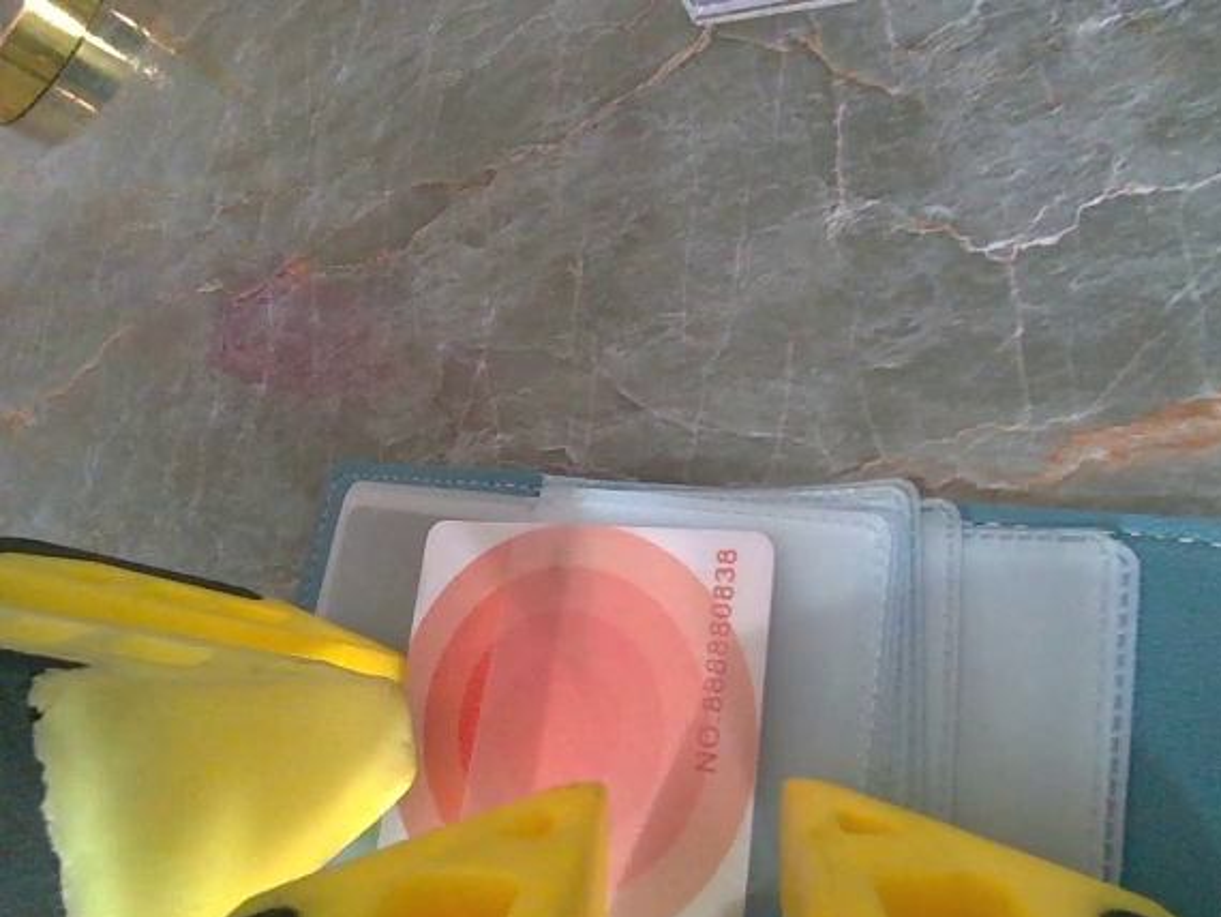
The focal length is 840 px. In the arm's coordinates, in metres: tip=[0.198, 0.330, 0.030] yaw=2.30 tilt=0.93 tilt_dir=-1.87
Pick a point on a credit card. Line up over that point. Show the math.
Credit card: pixel (583, 652)
Going straight down, the gripper lands at: (729, 819)
Error right in the image ≈ -0.018 m
Error up in the image ≈ 0.020 m
Image right, in the arm's axes = (cos(yaw), sin(yaw)) = (cos(2.30), sin(2.30)) = (-0.666, 0.746)
Image up, in the arm's axes = (-sin(yaw), cos(yaw)) = (-0.746, -0.666)
Move = error right × image right + error up × image up = -0.018 × (-0.666, 0.746) + 0.020 × (-0.746, -0.666) = (-0.003, -0.027) m
Target = tip + move = (0.198, 0.330) + (-0.003, -0.027) = (0.195, 0.303) m
Length of the move = √((-0.003)² + (-0.027)²) = 0.027 m
Lined up already (within 0.02 m)? 0.027 ≥ 0.02, so no
